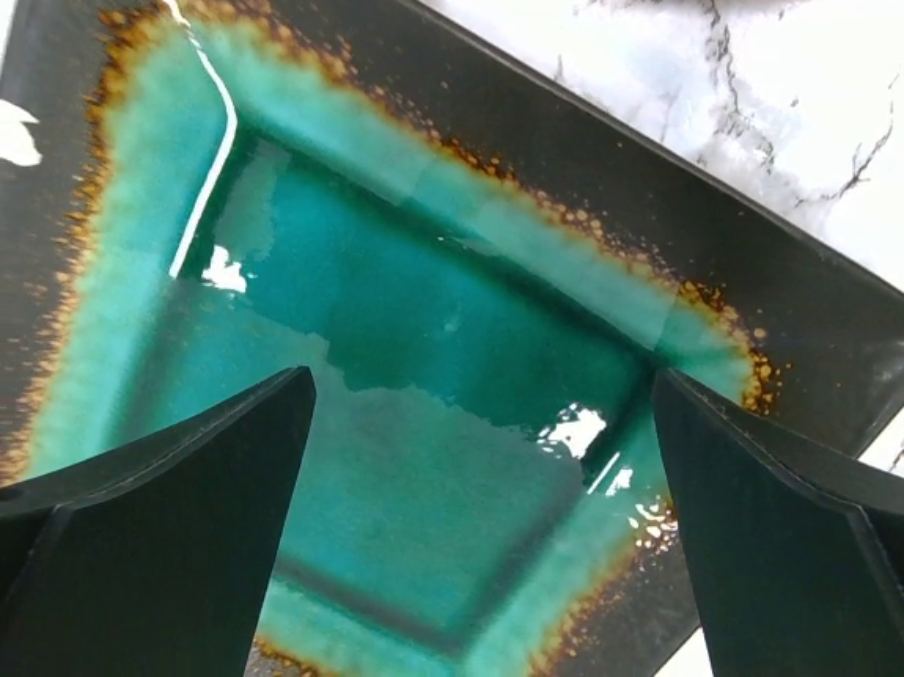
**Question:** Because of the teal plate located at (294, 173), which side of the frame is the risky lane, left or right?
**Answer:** left

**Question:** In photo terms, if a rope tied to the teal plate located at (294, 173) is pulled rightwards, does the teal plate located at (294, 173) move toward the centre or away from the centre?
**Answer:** toward the centre

